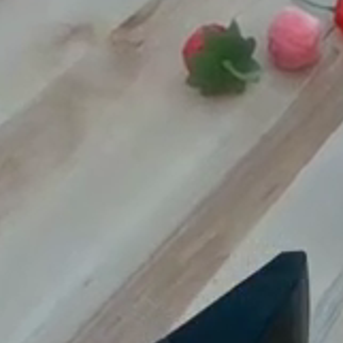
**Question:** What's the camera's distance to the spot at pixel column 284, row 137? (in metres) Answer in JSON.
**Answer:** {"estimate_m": 0.34}

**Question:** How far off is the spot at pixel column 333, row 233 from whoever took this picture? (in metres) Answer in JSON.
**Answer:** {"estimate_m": 0.31}

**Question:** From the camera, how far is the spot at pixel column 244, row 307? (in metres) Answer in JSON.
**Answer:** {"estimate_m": 0.08}

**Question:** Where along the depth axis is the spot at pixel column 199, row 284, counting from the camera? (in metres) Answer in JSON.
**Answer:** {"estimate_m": 0.30}

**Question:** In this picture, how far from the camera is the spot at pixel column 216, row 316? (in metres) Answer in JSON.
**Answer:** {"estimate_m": 0.08}

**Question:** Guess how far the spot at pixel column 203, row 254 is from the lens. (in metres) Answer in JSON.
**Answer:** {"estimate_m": 0.31}

